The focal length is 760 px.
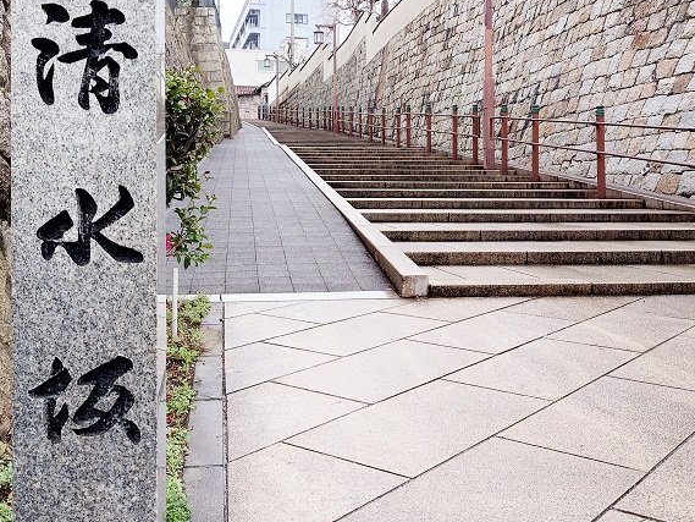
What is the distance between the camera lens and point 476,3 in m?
17.4

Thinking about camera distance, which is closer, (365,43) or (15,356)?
(15,356)

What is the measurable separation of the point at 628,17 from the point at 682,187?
3.37 meters

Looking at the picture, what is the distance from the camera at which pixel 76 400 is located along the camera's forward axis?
1803 mm

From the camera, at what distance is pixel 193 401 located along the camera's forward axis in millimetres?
3247

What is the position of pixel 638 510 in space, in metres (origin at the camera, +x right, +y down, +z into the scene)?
(0.88, 0.75, 2.33)

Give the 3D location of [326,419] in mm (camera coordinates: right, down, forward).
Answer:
(-85, 642, 3105)

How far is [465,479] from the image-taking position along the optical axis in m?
2.54

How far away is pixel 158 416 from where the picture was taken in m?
1.95

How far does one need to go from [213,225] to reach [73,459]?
5978 millimetres

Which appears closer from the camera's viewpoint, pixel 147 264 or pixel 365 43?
pixel 147 264

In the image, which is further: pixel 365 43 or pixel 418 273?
pixel 365 43

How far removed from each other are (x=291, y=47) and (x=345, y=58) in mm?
15832

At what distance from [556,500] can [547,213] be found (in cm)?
582

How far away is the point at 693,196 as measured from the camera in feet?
29.2

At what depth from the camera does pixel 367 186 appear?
32.9ft

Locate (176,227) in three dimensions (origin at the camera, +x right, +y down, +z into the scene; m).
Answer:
(-1.71, -0.33, 7.55)

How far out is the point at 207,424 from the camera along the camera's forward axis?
3006 millimetres

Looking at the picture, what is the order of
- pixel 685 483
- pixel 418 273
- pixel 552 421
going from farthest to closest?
pixel 418 273, pixel 552 421, pixel 685 483

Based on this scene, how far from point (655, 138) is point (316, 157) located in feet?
21.5

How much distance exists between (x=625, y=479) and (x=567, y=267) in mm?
3831

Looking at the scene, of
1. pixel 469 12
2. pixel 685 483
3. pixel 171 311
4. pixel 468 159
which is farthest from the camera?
pixel 469 12

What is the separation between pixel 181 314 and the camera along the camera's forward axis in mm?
4516
